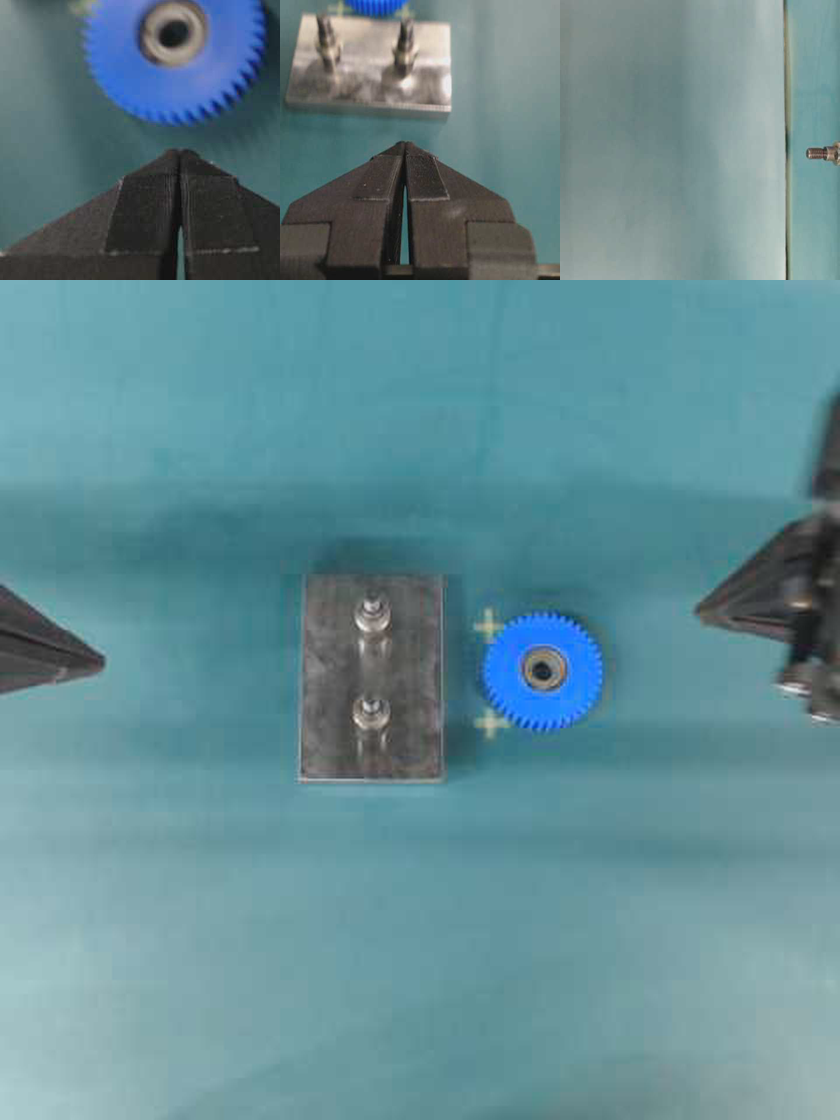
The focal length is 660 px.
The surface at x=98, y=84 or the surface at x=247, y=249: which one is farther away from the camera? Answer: My answer is the surface at x=98, y=84.
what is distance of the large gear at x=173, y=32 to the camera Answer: 30.5 cm from the camera.
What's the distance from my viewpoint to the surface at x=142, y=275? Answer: It's about 9.5 cm away.
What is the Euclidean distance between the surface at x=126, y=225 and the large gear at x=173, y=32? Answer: Just about 21.2 cm.
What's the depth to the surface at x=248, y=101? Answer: 30.1 cm.
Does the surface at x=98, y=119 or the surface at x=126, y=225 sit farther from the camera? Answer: The more distant is the surface at x=98, y=119.
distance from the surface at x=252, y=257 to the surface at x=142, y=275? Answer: Close to 1.6 cm.
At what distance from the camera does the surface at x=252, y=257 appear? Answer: 8.9 cm from the camera.
